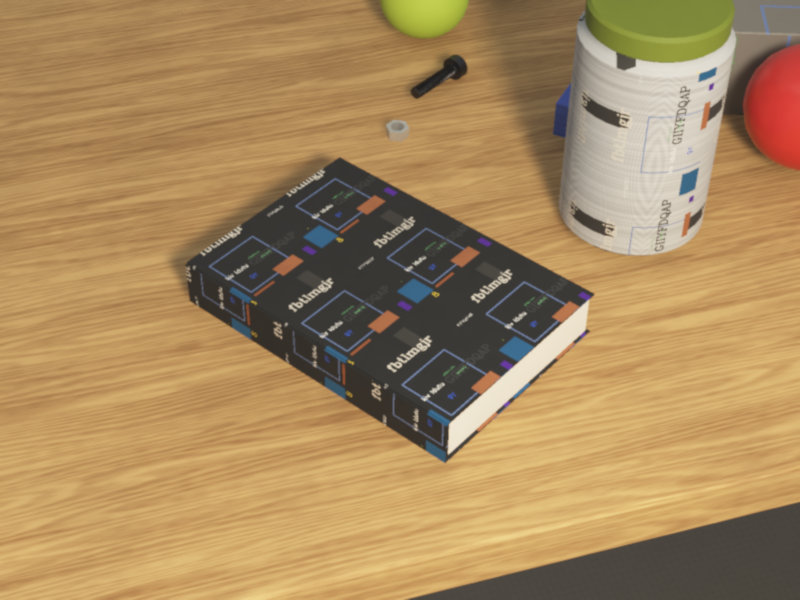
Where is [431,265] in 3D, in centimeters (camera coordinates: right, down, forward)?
(1.7, -1.8, 81.1)

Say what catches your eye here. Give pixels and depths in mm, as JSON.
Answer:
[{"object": "jar", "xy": [644, 121], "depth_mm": 790}, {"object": "bolt", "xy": [448, 71], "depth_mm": 976}]

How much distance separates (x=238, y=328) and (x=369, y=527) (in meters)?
0.150

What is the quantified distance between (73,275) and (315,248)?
0.139m

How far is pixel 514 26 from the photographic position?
3.395 ft

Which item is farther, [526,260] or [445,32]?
[445,32]

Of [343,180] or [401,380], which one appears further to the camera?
[343,180]

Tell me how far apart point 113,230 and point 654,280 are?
30.9cm

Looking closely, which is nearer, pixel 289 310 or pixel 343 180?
pixel 289 310

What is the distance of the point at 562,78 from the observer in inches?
38.96

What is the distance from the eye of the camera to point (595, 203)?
0.838 m

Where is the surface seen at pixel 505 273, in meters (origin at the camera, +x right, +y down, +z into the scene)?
(0.056, -0.014, 0.806)

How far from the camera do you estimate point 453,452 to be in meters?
0.748

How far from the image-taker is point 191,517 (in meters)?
0.718

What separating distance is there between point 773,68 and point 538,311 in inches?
9.00

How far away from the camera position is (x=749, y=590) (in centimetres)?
162.1

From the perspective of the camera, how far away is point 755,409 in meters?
0.773

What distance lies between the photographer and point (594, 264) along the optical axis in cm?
85.5
